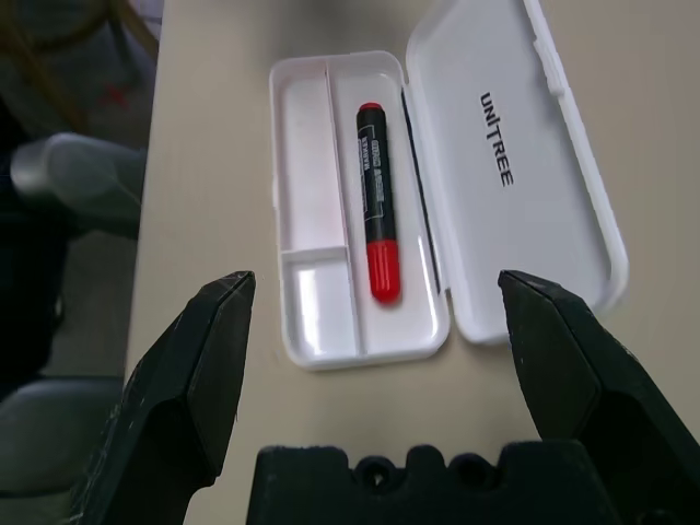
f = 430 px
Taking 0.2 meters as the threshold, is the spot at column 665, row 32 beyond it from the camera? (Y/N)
Y
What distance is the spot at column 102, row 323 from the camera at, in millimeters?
around 1039 millimeters
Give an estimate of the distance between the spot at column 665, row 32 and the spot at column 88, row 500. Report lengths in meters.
around 0.406 meters
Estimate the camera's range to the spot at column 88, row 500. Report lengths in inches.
around 2.4 inches
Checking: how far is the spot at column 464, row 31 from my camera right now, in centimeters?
around 23.9 centimeters
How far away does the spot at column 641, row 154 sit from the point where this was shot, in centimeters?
around 26.8 centimeters
